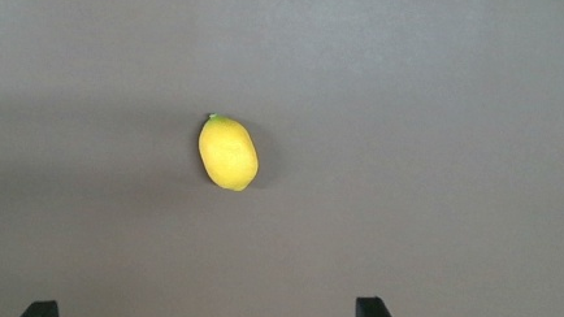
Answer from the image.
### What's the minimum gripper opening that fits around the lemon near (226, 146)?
Approx. 58 mm.

